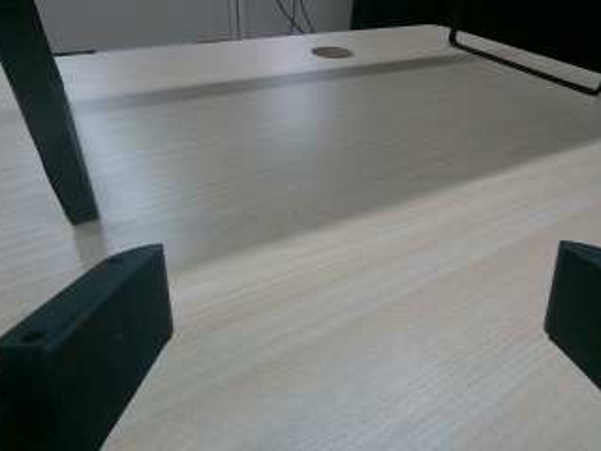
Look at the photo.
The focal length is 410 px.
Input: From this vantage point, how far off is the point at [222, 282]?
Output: 21.8 cm.
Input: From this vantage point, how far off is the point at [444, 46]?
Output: 65.6 cm.
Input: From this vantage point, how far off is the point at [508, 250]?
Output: 24.6 cm.
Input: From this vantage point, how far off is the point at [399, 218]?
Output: 26.8 cm.
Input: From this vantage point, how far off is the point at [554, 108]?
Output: 45.4 cm.
